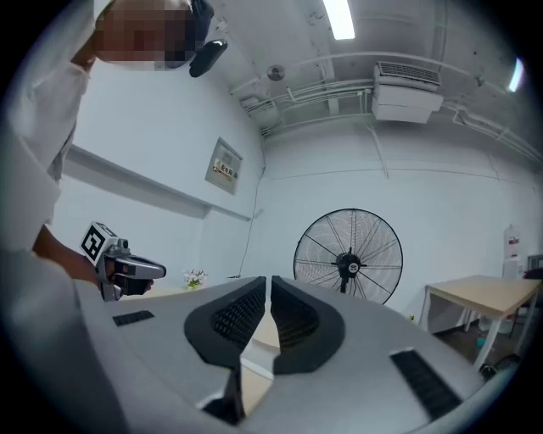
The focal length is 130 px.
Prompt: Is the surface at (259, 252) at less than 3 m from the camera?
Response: Yes.

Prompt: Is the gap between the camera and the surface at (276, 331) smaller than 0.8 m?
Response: Yes.

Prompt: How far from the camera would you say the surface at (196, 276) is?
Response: Somewhere near 0.74 m.

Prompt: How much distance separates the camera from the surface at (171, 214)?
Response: I'd estimate 1.01 m.

